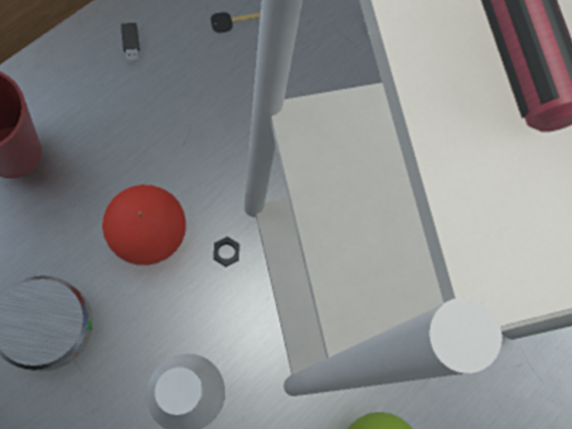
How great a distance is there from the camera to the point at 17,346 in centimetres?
68.8

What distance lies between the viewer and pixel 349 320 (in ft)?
1.535

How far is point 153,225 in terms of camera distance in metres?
0.688

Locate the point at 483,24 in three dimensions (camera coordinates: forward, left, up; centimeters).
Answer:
(22.4, -6.1, 5.9)

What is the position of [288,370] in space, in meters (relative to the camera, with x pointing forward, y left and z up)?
(0.733, -0.003, -0.152)

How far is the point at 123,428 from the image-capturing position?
2.330 feet

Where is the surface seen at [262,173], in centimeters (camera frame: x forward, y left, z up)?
(62.3, 1.9, 3.4)

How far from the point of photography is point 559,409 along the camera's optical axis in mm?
743

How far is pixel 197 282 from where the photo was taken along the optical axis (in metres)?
0.748

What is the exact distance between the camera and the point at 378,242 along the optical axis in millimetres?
482

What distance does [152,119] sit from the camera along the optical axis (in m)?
0.786

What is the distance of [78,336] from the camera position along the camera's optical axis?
693 mm
